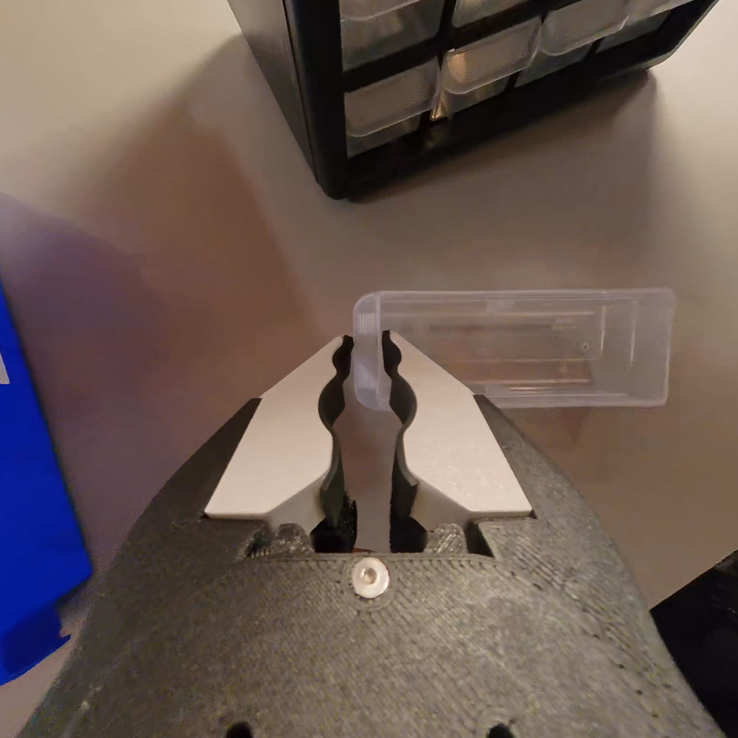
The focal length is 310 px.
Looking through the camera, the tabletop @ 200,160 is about 206mm away.
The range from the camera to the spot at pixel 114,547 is 167mm.
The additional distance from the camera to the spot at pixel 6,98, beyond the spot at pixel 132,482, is 36mm.
